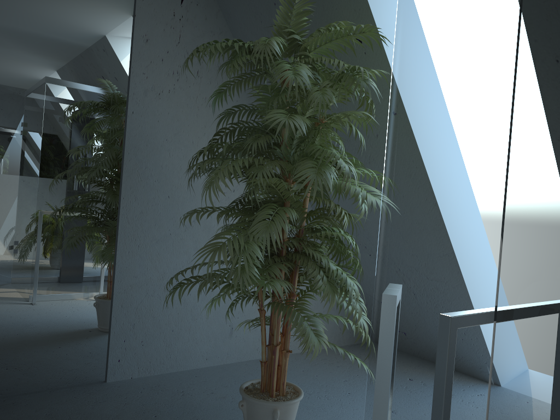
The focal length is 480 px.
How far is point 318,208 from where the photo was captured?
7.34ft

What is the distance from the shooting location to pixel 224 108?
312 centimetres

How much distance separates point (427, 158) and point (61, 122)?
248cm

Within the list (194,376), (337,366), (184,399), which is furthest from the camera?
(337,366)

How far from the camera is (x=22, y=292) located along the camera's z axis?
8.14ft

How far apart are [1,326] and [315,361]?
199 cm

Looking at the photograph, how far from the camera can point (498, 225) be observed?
447 millimetres

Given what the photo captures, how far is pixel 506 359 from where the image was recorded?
442mm

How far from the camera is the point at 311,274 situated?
1.93 meters

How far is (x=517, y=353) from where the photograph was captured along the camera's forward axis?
0.44m

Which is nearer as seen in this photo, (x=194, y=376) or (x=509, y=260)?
(x=509, y=260)

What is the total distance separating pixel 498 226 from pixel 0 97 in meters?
2.55

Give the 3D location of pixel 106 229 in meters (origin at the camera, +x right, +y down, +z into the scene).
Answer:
(-0.97, 0.11, 2.72)

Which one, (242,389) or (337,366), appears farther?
(337,366)

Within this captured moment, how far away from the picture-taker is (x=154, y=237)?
2.88 meters

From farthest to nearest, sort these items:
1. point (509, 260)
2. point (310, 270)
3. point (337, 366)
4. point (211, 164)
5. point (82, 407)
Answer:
point (337, 366) → point (82, 407) → point (211, 164) → point (310, 270) → point (509, 260)

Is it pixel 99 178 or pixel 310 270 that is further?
pixel 99 178

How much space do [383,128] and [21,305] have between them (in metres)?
2.12

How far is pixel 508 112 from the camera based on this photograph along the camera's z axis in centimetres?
45

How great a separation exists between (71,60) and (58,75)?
0.36ft

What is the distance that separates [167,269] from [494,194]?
105 inches

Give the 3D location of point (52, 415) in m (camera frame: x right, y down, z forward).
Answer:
(-1.08, 0.97, 2.30)

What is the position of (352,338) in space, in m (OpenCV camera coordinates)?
(0.59, 1.05, 3.96)
